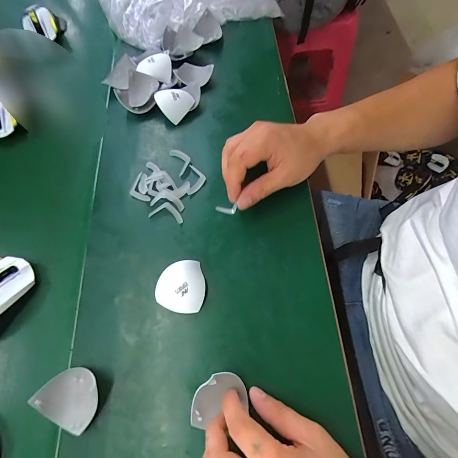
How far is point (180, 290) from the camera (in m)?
0.31
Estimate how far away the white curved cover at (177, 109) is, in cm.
43.7
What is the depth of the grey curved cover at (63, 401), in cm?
28.3
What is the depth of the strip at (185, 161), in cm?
40.9
